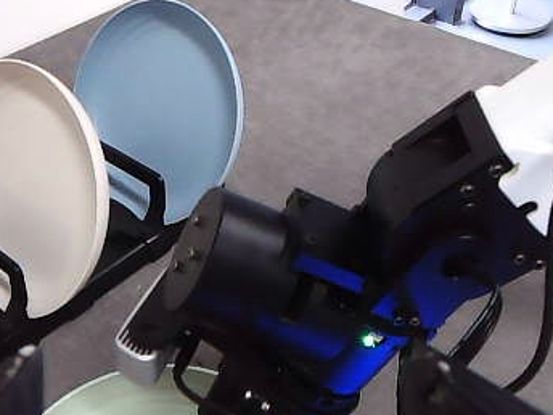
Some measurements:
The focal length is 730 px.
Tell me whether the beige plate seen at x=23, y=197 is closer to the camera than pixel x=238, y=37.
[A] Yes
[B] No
A
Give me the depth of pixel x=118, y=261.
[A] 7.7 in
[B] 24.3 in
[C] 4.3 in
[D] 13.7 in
B
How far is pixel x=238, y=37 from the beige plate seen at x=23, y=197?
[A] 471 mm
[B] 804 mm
A
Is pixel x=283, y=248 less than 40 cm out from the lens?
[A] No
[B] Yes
B
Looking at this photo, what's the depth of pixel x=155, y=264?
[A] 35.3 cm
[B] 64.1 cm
B
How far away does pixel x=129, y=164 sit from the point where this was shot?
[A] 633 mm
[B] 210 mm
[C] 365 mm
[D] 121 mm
A
